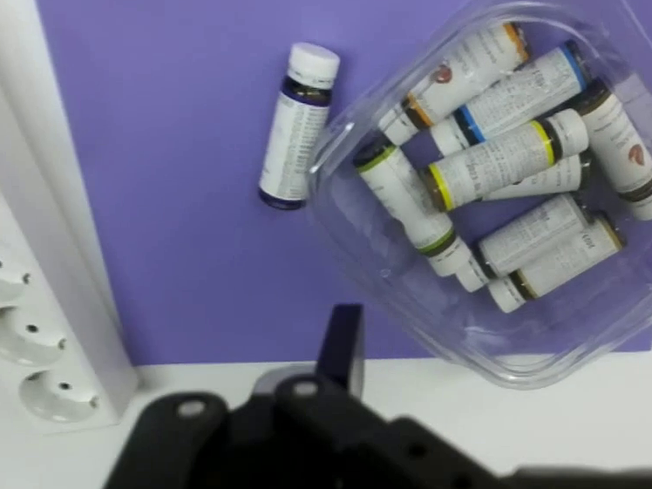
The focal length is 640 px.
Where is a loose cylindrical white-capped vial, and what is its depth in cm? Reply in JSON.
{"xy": [295, 138], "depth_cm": 29.8}
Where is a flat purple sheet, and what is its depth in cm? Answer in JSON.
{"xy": [172, 229], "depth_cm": 34.6}
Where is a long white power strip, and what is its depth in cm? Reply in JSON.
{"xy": [8, 222], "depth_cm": 29.7}
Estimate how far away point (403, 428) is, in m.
0.097
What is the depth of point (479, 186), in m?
0.295
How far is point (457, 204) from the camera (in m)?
0.299
